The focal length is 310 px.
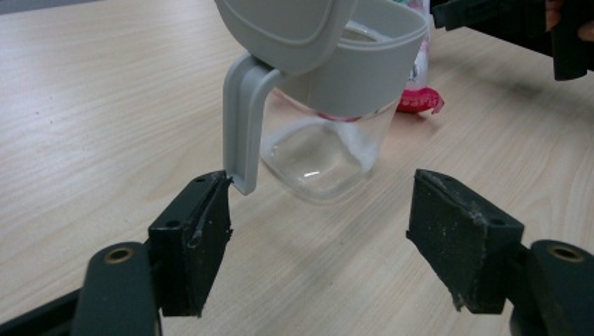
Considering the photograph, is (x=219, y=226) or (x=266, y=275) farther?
(x=266, y=275)

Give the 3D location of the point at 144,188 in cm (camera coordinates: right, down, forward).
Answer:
(-9.7, 1.3, 19.2)

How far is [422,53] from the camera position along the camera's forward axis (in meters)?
0.281

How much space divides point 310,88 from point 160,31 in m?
0.302

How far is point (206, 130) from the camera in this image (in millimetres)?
238

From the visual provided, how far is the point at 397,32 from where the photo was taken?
0.566 feet

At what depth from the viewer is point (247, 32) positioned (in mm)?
130

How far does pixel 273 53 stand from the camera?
0.407 ft

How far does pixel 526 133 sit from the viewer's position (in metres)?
0.283

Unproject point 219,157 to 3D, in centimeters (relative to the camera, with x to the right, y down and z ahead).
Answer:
(-5.6, -0.8, 21.9)

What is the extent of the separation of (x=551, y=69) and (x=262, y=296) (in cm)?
47.6

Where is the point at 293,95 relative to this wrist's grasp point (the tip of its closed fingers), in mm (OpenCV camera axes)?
(-11, -44, 39)

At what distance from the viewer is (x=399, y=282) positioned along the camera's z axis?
0.165 meters

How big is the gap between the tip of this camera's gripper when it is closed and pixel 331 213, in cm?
8.4

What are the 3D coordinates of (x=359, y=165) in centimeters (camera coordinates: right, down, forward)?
(4.6, -0.2, 22.4)

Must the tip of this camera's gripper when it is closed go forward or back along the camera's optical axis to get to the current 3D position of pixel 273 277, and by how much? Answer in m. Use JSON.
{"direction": "forward", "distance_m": 0.046}

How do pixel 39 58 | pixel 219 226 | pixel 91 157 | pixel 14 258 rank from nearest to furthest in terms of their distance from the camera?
pixel 219 226 → pixel 14 258 → pixel 91 157 → pixel 39 58

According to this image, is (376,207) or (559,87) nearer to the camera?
(376,207)

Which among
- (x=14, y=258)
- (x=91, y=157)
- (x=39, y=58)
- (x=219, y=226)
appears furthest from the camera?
(x=39, y=58)

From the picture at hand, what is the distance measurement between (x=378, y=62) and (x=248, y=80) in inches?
2.29

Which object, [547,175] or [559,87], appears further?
[559,87]

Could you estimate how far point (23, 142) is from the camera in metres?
0.209

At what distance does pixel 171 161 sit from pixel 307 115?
4.28 inches

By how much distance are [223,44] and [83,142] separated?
198 millimetres

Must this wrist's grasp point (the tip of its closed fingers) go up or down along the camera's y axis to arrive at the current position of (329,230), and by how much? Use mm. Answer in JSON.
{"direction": "down", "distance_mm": 30}

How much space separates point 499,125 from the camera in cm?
28.9

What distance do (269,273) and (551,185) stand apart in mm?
229
